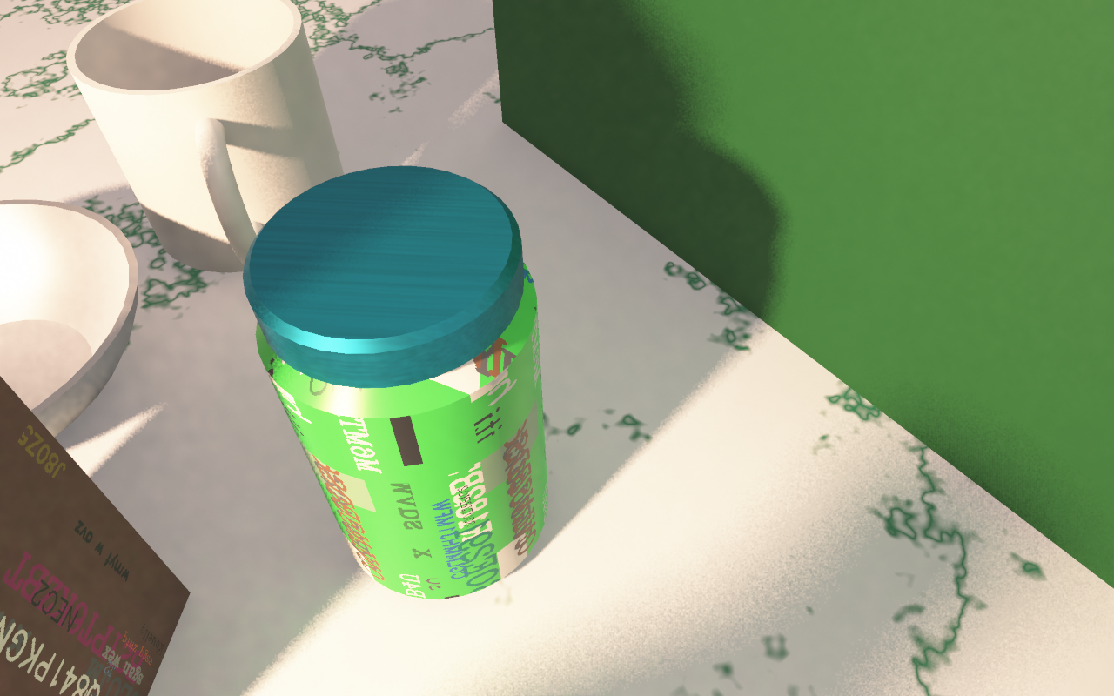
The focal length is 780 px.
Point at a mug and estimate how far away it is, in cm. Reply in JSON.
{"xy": [233, 110], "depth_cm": 29.0}
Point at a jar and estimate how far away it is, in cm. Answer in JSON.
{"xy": [409, 371], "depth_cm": 16.0}
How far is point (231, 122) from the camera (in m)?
0.292
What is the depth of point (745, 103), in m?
0.267
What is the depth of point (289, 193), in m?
0.327
